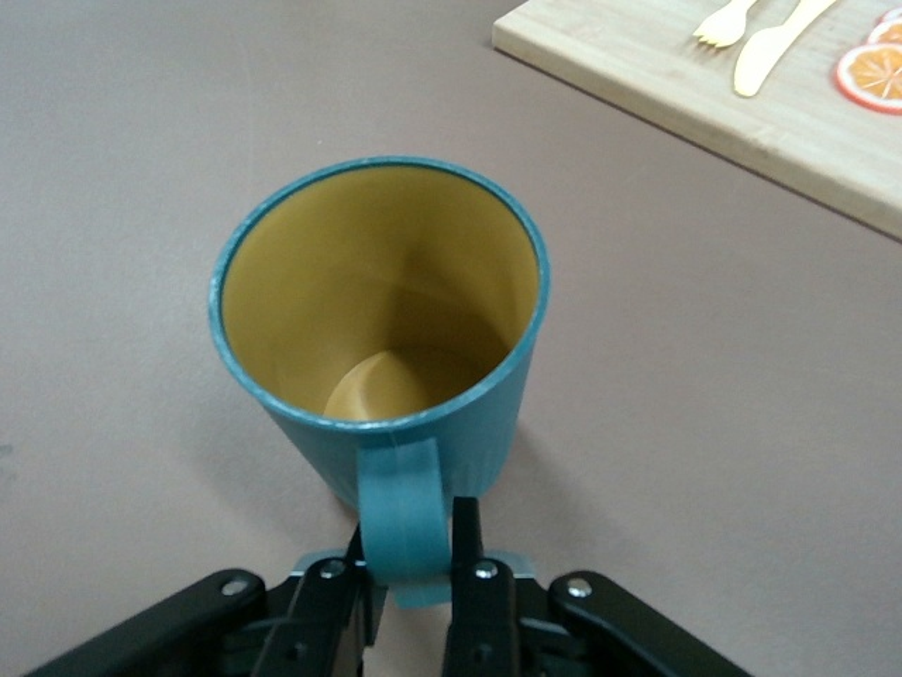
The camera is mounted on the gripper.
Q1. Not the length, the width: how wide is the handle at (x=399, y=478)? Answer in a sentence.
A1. I'd put it at 1.8 cm.

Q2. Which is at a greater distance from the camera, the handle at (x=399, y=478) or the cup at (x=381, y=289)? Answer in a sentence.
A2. The cup is the more distant one.

